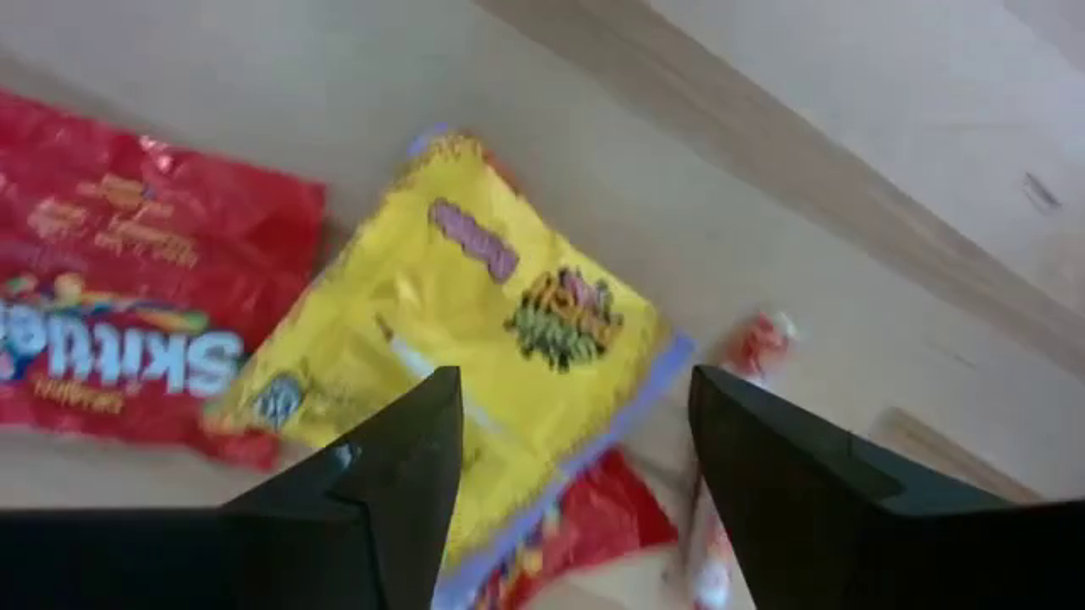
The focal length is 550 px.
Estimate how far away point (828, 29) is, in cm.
12.3
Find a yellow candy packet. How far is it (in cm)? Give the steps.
Pixel: (458, 287)
Edge pixels: (329, 266), (582, 465)
Size in pixels = sqrt((582 - 329)^2 + (465 - 266)^2) = 322 px
True size ≈ 7.3 cm
Depth = focal length * true size / size in pixels = 550 * 7.3 / 322 = 12.5 cm
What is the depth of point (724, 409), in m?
0.10
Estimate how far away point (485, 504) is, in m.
0.13
